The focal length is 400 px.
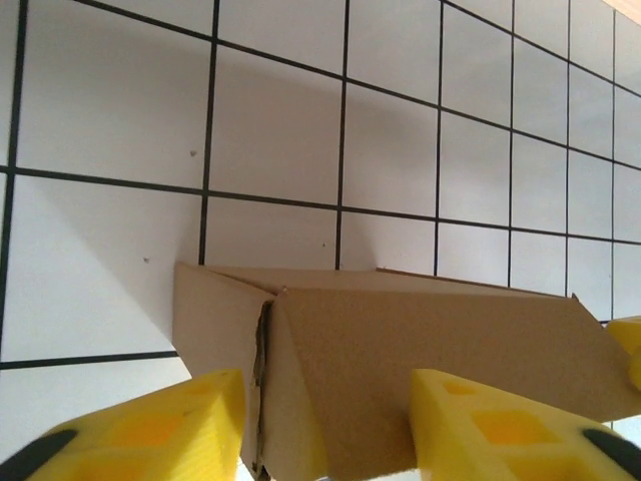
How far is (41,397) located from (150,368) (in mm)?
54

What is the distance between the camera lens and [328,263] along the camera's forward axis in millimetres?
293

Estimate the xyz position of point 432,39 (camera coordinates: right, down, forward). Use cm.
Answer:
(10.0, -18.0, 34.8)

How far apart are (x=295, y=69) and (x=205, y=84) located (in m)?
0.068

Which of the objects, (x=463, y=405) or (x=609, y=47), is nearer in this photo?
(x=463, y=405)

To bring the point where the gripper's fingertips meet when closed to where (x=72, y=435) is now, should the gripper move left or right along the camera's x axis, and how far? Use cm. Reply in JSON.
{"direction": "left", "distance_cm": 4.1}

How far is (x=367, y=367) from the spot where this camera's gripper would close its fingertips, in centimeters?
1.2

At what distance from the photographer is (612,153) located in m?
0.493

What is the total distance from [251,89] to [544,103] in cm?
33.5

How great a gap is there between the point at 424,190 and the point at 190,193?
0.638 ft

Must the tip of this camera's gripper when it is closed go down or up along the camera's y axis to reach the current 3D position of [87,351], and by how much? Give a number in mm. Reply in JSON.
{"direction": "down", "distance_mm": 26}

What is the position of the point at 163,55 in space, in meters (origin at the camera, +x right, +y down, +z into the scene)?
(-0.095, -0.114, 0.240)

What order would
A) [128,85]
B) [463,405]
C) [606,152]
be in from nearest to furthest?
[463,405]
[128,85]
[606,152]

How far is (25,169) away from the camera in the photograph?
0.676ft

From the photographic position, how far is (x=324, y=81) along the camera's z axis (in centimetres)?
29.4

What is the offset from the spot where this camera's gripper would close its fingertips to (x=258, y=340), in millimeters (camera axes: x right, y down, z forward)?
(-19, -6, 21)

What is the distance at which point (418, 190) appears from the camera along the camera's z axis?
0.337m

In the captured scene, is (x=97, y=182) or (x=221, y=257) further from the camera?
(x=221, y=257)

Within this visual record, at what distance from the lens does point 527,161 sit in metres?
0.409

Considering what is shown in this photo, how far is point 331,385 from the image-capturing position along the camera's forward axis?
3.62 inches

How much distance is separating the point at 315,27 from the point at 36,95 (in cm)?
18.8

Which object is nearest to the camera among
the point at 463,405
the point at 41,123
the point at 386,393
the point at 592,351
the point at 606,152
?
the point at 463,405

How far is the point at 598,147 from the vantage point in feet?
1.568

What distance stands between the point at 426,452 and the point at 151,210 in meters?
0.208

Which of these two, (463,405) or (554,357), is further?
(554,357)

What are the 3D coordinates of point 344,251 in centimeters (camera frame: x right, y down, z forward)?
(1.9, 0.6, 30.0)

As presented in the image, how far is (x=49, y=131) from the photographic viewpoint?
0.212m
